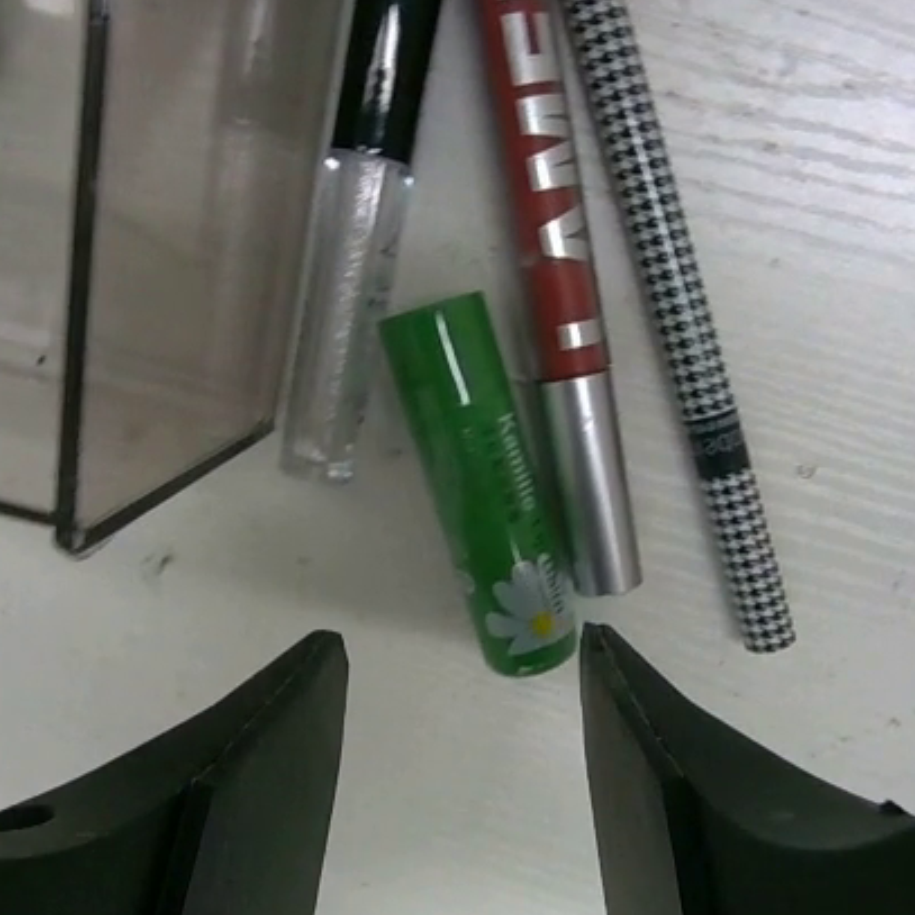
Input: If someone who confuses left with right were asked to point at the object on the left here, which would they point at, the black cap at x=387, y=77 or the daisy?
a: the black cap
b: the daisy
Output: b
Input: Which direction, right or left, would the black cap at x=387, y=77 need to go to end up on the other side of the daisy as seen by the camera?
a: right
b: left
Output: a
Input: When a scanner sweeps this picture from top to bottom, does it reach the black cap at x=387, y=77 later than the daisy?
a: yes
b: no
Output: b
